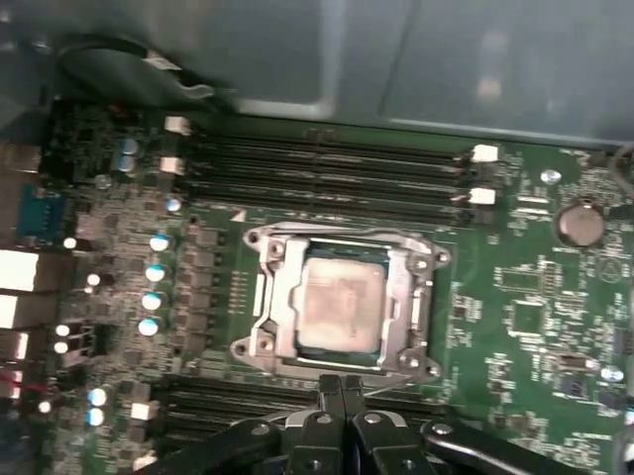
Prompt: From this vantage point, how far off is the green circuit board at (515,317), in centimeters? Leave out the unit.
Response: 19

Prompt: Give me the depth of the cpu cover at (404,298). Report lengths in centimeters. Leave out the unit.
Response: 19

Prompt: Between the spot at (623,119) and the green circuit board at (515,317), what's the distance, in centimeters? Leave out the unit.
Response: 10

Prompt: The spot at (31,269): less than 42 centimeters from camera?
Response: Yes.

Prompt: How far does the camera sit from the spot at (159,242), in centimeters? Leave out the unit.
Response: 19

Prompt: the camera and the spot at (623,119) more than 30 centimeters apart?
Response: No.

